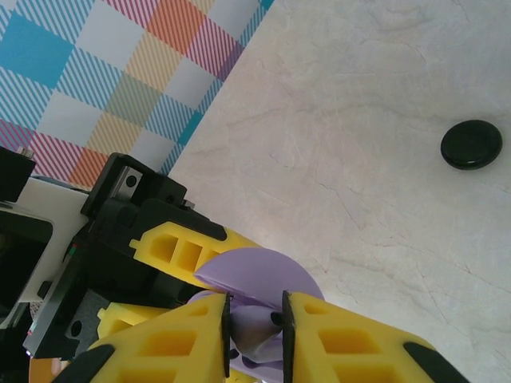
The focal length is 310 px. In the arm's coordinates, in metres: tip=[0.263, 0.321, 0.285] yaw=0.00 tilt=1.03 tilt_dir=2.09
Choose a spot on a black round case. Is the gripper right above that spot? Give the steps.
Black round case: pixel (471, 144)
Where the gripper would land: (256, 310)
Gap right in the image ~ 0.056 m
Gap up in the image ~ 0.149 m
Image right, in the arm's axes = (cos(yaw), sin(yaw)) = (cos(0.00), sin(0.00)) = (1.000, 0.000)
Image up, in the arm's axes = (-sin(yaw), cos(yaw)) = (0.000, 1.000)
Move = gap right * image right + gap up * image up = 0.056 * (1.000, 0.000) + 0.149 * (0.000, 1.000) = (0.056, 0.149) m
Goal = tip + move = (0.263, 0.321) + (0.056, 0.149) = (0.319, 0.470) m
Distance to move = sqrt(0.056**2 + 0.149**2) = 0.159 m
Lined up (within 0.02 m)? 0.159 >= 0.02, so no
